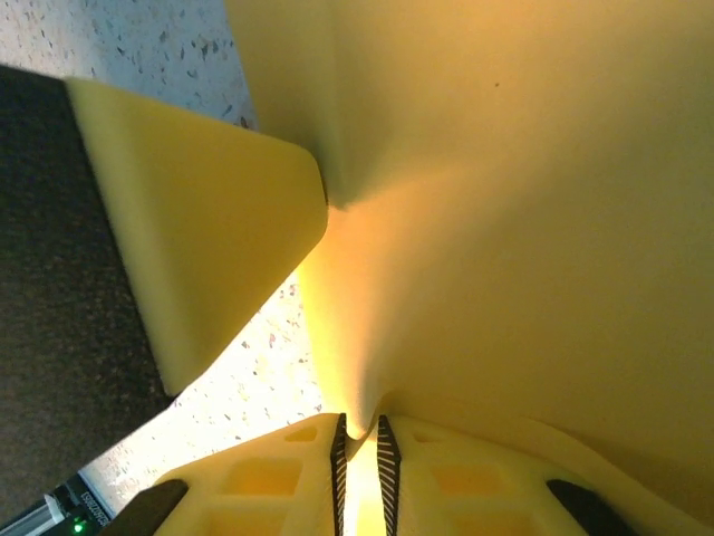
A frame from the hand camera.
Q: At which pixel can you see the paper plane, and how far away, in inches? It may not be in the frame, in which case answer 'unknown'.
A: unknown
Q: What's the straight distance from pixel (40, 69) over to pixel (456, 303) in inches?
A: 6.8 inches
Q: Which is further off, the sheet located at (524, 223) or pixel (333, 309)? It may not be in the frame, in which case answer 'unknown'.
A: Pixel (333, 309) is farther.
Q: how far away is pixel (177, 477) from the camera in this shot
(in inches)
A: Its depth is about 2.5 inches.
